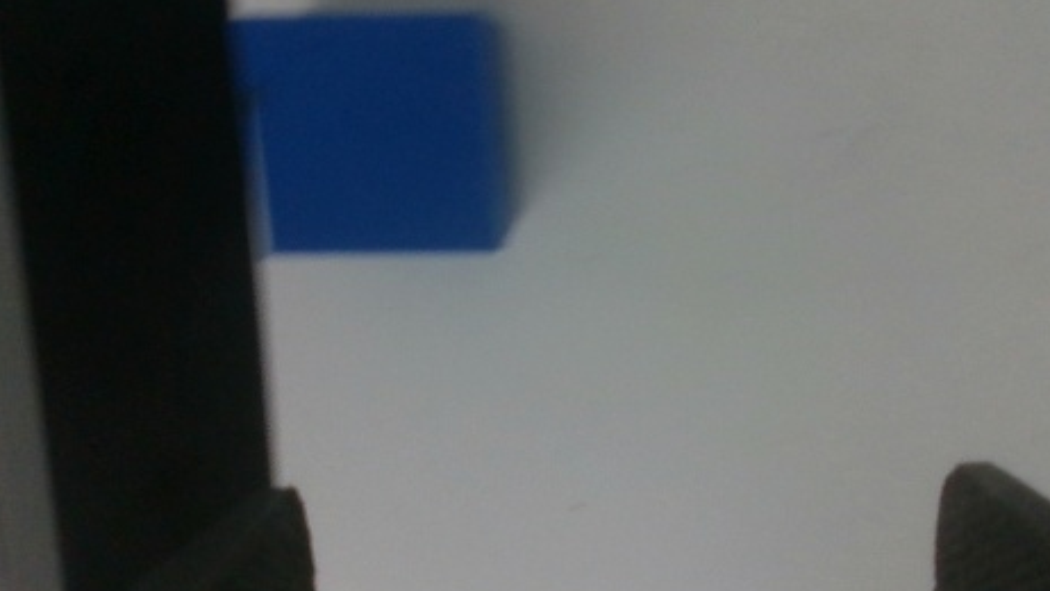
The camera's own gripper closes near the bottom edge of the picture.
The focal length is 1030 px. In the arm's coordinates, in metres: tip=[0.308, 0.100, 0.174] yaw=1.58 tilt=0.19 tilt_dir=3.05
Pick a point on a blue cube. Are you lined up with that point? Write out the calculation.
Blue cube: at (376, 130)
Where the gripper would land: (602, 312)
Error right in the image ≈ -0.046 m
Error up in the image ≈ 0.050 m
Image right, in the arm's axes = (cos(yaw), sin(yaw)) = (cos(1.58), sin(1.58)) = (-0.009, 1.000)
Image up, in the arm's axes = (-sin(yaw), cos(yaw)) = (-1.000, -0.009)
Move = error right × image right + error up × image up = -0.046 × (-0.009, 1.000) + 0.050 × (-1.000, -0.009) = (-0.050, -0.046) m
Goal = tip + move = (0.308, 0.100) + (-0.050, -0.046) = (0.258, 0.054) m
Distance to move = √((-0.050)² + (-0.046)²) = 0.068 m
Lined up (within 0.02 m)? 0.068 ≥ 0.02, so no
